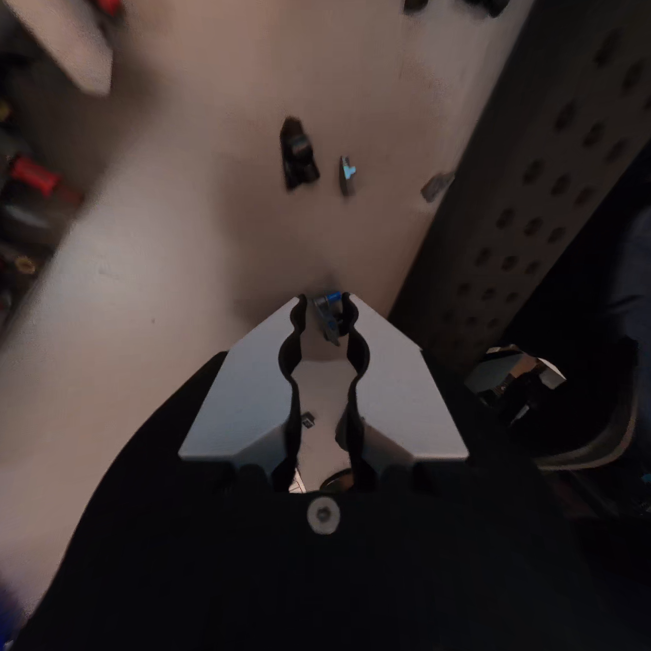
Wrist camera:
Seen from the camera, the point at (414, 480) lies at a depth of 6.3 cm.
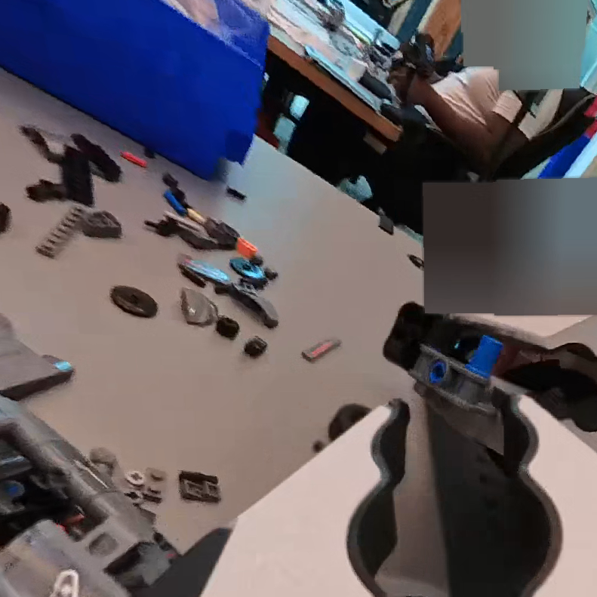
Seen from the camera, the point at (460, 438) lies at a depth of 38.8 cm.
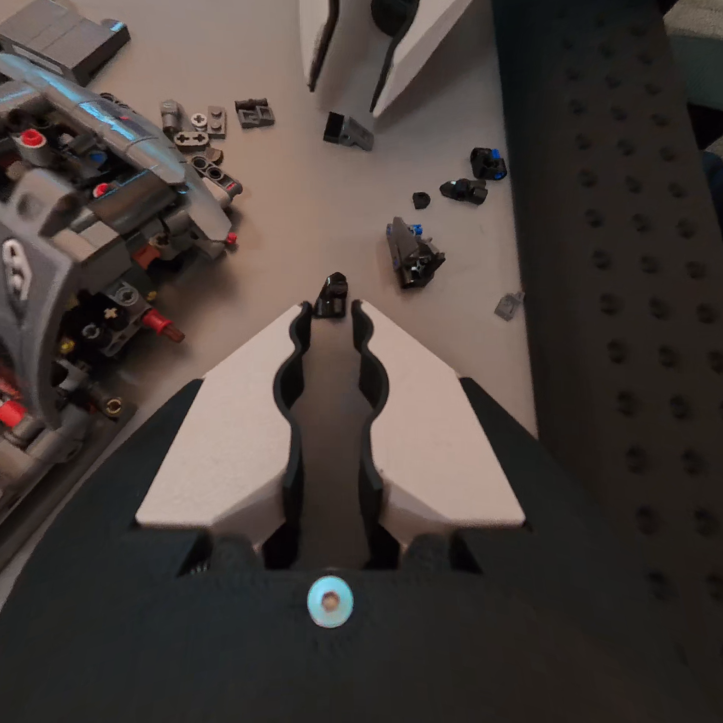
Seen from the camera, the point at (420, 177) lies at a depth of 18.9 cm.
